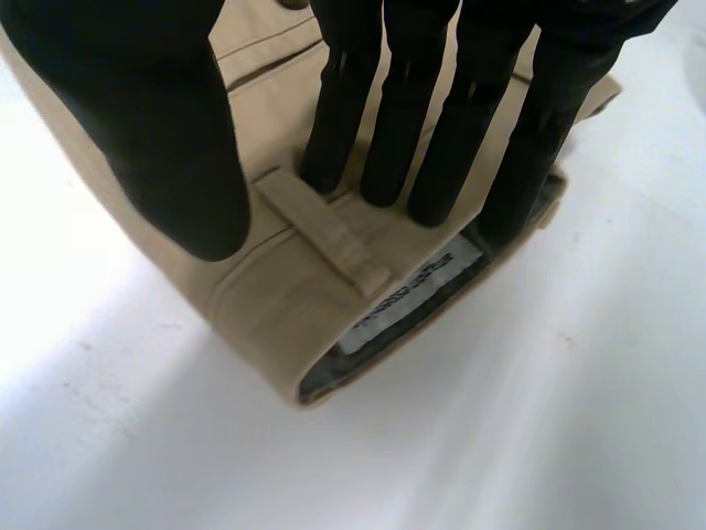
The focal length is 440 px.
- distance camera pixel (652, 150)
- Estimated at 25.6 centimetres.
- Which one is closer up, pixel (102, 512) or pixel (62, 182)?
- It's pixel (102, 512).
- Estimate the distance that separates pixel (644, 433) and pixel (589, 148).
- Close to 15.6 centimetres.
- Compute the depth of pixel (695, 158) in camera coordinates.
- I'd estimate 25.6 centimetres.
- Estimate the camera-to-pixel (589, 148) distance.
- Estimated at 25.2 centimetres.
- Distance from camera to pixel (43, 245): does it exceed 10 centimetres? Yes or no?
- yes
